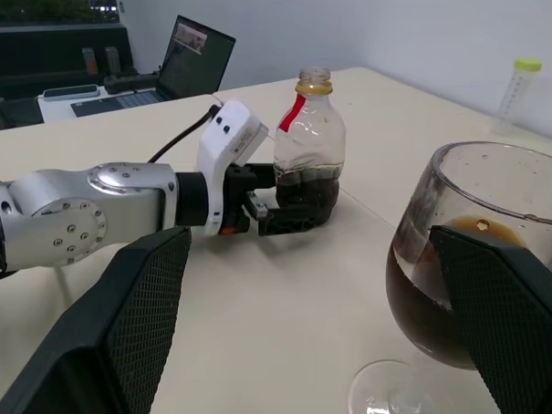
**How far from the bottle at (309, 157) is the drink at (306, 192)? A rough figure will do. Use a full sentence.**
The bottle at (309, 157) lies at a distance from the drink at (306, 192) of about 37 mm.

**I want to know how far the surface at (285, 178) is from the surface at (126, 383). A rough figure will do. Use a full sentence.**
Going straight from the surface at (285, 178) to the surface at (126, 383) covers 279 mm.

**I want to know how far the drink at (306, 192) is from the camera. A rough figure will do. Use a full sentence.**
Relative to the camera, the drink at (306, 192) sits at a depth of 336 mm.

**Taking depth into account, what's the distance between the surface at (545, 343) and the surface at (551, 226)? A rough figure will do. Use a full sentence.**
A straight line from the surface at (545, 343) to the surface at (551, 226) would be 73 mm long.

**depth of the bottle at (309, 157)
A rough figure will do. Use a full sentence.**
The distance between the camera and the bottle at (309, 157) comes out to 315 mm.

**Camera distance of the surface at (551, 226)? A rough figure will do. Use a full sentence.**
The surface at (551, 226) lies at roughly 116 mm from the camera.

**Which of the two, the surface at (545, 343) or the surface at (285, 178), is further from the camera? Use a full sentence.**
When the surface at (545, 343) and the surface at (285, 178) are compared by camera distance, the farther is the surface at (285, 178).

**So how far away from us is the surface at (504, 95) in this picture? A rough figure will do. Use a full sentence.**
The camera depth at the surface at (504, 95) is 556 mm.

